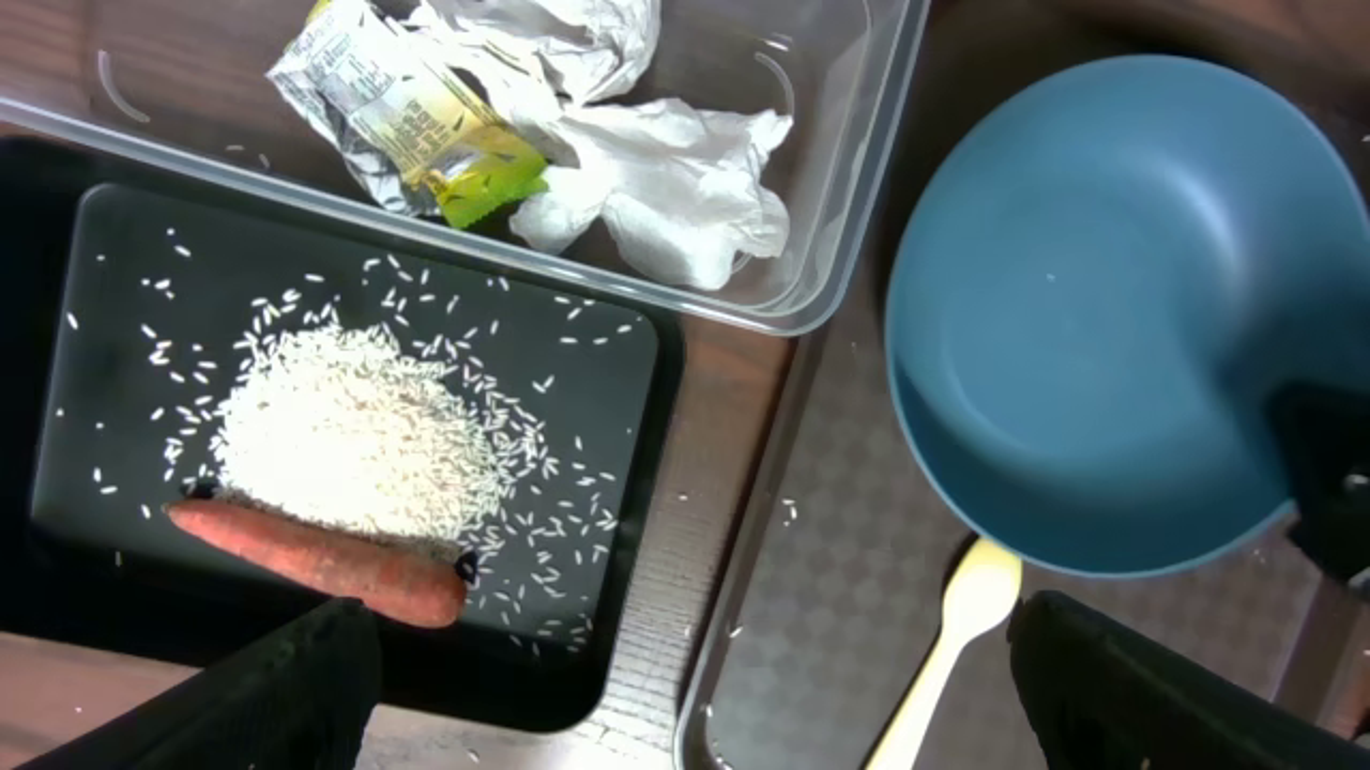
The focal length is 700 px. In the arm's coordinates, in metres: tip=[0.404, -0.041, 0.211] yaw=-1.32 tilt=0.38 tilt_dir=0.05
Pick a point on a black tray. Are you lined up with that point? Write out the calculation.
Black tray: at (108, 430)
Where the gripper would land: (648, 421)
Gap right in the picture ≈ -0.233 m
Gap up in the picture ≈ -0.005 m
Picture right, in the arm's axes = (cos(yaw), sin(yaw)) = (cos(-1.32), sin(-1.32)) = (0.248, -0.969)
Picture up, in the arm's axes = (-sin(yaw), cos(yaw)) = (0.969, 0.248)
Move = gap right * picture right + gap up * picture up = -0.233 * (0.248, -0.969) + (-0.005) * (0.969, 0.248) = (-0.063, 0.225) m
New position = tip + move = (0.404, -0.041) + (-0.063, 0.225) = (0.341, 0.184) m
Length of the move = sqrt((-0.063)^2 + 0.225^2) = 0.234 m
Lined up (within 0.02 m)? 0.234 >= 0.02, so no
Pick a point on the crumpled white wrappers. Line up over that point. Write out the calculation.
Crumpled white wrappers: at (653, 180)
Where the gripper would land: (648, 421)
Gap right in the picture ≈ 0.001 m
Gap up in the picture ≈ 0.097 m
Picture right, in the arm's axes = (cos(yaw), sin(yaw)) = (cos(-1.32), sin(-1.32)) = (0.248, -0.969)
Picture up, in the arm's axes = (-sin(yaw), cos(yaw)) = (0.969, 0.248)
Move = gap right * picture right + gap up * picture up = 0.001 * (0.248, -0.969) + 0.097 * (0.969, 0.248) = (0.094, 0.023) m
New position = tip + move = (0.404, -0.041) + (0.094, 0.023) = (0.498, -0.018) m
Length of the move = sqrt(0.094^2 + 0.023^2) = 0.097 m
Lined up to begin with (within 0.02 m)? 0.097 >= 0.02, so no
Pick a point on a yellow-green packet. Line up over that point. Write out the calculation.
Yellow-green packet: at (431, 137)
Where the gripper would land: (648, 421)
Gap right in the picture ≈ -0.089 m
Gap up in the picture ≈ 0.117 m
Picture right, in the arm's axes = (cos(yaw), sin(yaw)) = (cos(-1.32), sin(-1.32)) = (0.248, -0.969)
Picture up, in the arm's axes = (-sin(yaw), cos(yaw)) = (0.969, 0.248)
Move = gap right * picture right + gap up * picture up = -0.089 * (0.248, -0.969) + 0.117 * (0.969, 0.248) = (0.091, 0.115) m
New position = tip + move = (0.404, -0.041) + (0.091, 0.115) = (0.495, 0.074) m
Length of the move = sqrt(0.091^2 + 0.115^2) = 0.147 m
Lined up to begin with (within 0.02 m)? 0.147 >= 0.02, so no
